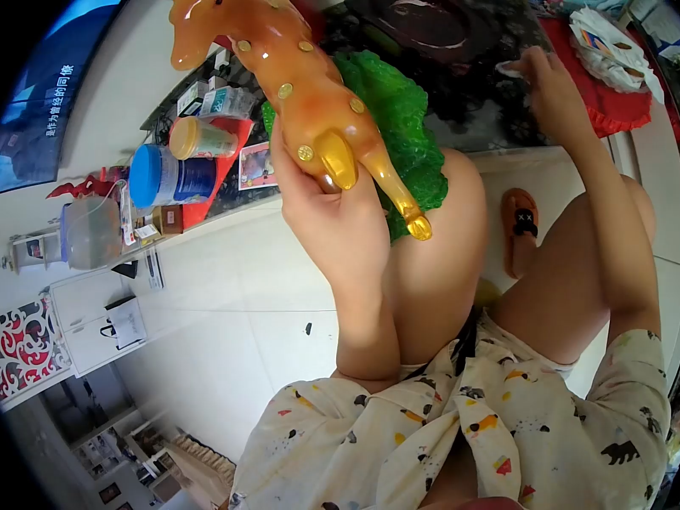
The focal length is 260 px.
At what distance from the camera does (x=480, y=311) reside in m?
0.46

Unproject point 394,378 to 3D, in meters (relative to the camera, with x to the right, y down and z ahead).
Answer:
(0.078, 0.188, 0.359)

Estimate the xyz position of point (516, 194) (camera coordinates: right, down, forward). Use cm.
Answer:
(48.5, -17.8, 59.5)

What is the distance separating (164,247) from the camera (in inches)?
52.97

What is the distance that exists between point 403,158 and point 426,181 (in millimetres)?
46

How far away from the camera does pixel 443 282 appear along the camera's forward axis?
0.29 m

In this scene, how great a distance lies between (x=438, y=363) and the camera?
13.01 inches

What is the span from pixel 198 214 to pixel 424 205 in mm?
541

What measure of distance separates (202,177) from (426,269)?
0.48 m

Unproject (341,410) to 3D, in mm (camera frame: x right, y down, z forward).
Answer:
(-3, 173, 255)

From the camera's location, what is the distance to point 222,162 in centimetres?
50.7

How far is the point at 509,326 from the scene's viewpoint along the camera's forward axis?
367mm

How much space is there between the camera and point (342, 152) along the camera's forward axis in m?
0.13

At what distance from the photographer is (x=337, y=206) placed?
172 millimetres

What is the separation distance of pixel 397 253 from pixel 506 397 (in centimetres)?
21.2

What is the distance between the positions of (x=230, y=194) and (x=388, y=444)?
1.687ft

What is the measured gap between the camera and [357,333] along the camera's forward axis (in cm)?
23.8
